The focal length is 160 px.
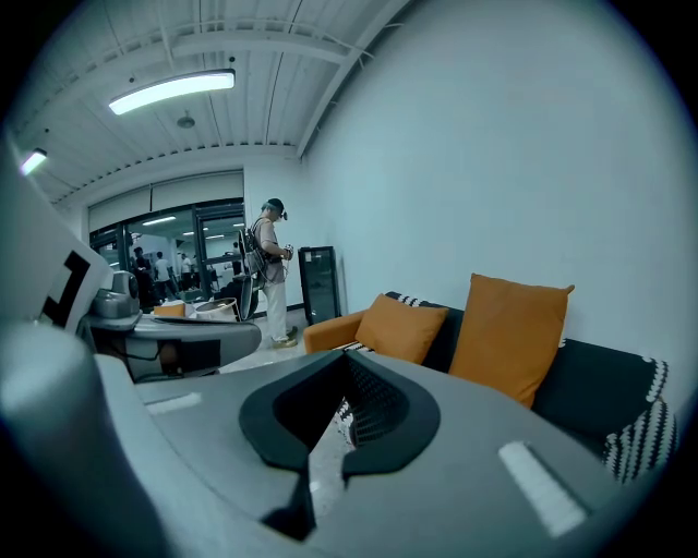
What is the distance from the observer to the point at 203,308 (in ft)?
6.745

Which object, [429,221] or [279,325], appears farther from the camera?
[279,325]

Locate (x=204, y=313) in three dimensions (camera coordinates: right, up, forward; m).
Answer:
(-2.112, -0.551, 1.921)

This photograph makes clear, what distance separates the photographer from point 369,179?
4.217 feet

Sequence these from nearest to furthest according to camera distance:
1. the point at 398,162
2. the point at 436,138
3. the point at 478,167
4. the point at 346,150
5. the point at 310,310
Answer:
1. the point at 478,167
2. the point at 436,138
3. the point at 398,162
4. the point at 346,150
5. the point at 310,310

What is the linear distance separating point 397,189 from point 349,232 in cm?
75.3

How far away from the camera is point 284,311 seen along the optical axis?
1770 mm

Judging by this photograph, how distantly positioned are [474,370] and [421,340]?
26.5cm

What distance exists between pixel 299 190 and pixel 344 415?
315.3 cm

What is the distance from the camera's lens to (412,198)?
0.949m

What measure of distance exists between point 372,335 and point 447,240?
68.3 centimetres

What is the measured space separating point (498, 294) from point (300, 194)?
307.2cm

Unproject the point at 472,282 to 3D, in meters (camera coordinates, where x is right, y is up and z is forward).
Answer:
(0.533, -0.031, 0.613)

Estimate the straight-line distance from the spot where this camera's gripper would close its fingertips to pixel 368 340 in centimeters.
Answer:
93.2

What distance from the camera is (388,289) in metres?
1.291

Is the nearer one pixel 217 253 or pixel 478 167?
pixel 478 167

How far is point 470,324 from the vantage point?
56.1cm

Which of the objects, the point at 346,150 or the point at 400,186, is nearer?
the point at 400,186

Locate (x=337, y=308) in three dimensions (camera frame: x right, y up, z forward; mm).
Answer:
(-145, -415, 2020)

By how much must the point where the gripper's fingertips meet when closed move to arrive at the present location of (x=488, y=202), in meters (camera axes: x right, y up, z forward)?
(0.626, 0.382, 0.463)

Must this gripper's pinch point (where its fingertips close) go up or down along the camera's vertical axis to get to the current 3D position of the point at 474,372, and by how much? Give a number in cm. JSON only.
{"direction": "down", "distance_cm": 31.1}

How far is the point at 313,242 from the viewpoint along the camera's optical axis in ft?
9.269

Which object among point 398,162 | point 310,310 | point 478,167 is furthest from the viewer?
point 310,310

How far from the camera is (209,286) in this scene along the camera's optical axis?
2.515 metres

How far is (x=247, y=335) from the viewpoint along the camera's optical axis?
11.5 cm

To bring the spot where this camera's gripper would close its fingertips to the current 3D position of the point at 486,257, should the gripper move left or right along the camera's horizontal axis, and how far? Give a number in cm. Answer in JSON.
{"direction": "right", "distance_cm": 63.7}

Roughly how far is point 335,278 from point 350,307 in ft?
1.314
